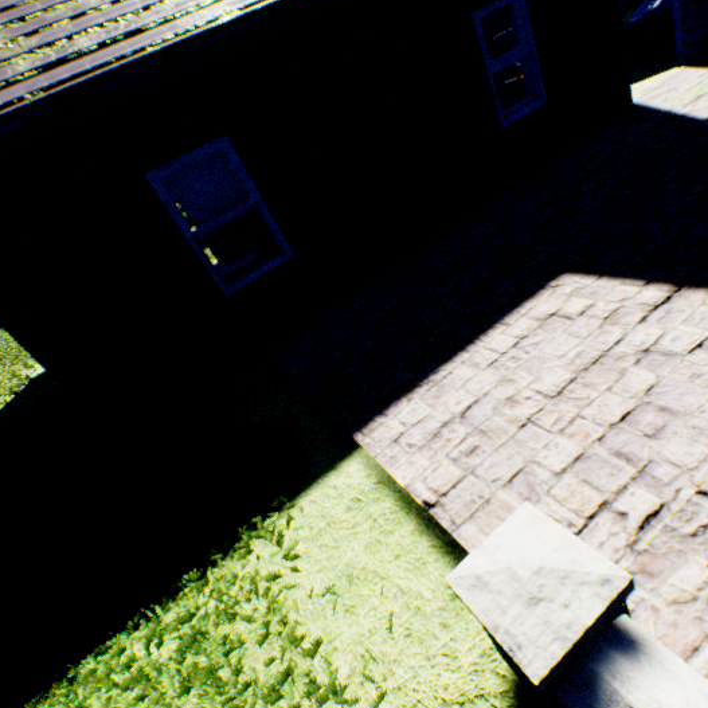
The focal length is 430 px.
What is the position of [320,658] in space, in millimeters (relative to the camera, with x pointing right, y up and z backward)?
(-167, -1589, -2256)

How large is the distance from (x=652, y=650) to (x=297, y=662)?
68.1 inches

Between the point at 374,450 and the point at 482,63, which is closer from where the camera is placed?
the point at 374,450

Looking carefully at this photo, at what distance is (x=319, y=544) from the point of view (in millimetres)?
2825

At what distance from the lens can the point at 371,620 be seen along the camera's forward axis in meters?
2.28

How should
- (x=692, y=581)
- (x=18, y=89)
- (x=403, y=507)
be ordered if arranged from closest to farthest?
(x=692, y=581), (x=403, y=507), (x=18, y=89)

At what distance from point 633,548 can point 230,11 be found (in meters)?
5.95

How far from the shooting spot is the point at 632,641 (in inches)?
52.7

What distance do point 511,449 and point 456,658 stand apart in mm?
1132

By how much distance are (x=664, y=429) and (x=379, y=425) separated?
1.85 m

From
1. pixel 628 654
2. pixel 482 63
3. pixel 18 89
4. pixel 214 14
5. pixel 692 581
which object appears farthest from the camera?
pixel 482 63

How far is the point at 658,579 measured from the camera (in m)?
1.69

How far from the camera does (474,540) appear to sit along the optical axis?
2202 millimetres

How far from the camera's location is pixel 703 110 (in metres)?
5.76

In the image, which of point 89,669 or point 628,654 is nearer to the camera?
point 628,654

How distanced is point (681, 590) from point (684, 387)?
1188mm

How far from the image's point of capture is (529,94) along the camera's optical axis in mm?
9264

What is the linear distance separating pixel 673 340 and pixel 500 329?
1274 millimetres

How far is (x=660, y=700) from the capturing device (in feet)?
3.86

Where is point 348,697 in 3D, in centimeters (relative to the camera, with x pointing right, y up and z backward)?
(-2, -164, -206)

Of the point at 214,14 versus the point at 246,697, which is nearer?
the point at 246,697

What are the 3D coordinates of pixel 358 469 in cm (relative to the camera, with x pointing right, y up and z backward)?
(4, -86, -320)

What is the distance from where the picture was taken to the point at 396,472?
112 inches
